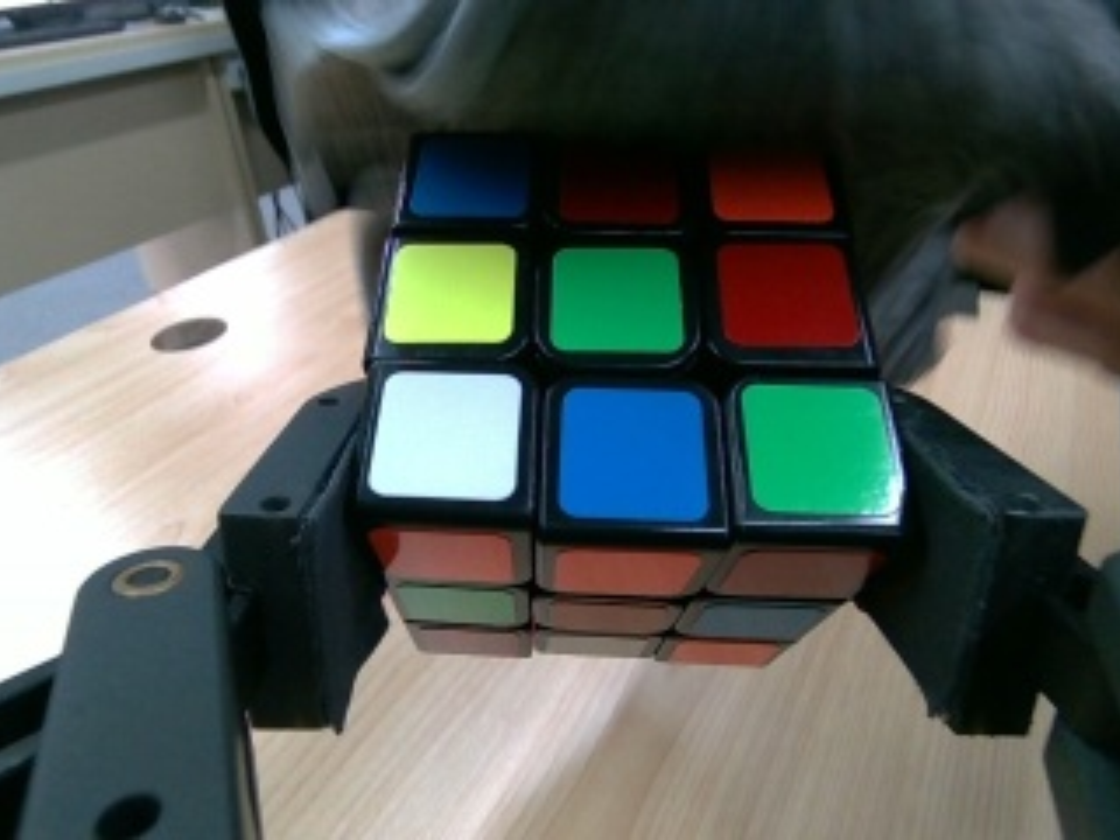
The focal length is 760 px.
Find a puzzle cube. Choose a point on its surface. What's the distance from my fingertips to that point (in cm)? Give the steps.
Where the fingertips would meet: pixel (595, 470), depth ≈ 11.4 cm
Puzzle cube: pixel (631, 330), depth ≈ 9.0 cm
Ahead = object depth - fingertip depth = 9.0 - 11.4 = -2.4 cm
Right of the fingertips ≈ 0.2 cm
Down from the fingertips ≈ -1.8 cm
Straight-line distance = sqrt(ahead^2 + right^2 + down^2) = sqrt((-2.4)^2 + 0.2^2 + (-1.8)^2) = 3.0 cm
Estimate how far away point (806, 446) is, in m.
0.084
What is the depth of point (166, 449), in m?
0.389
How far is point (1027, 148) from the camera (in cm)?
11.5
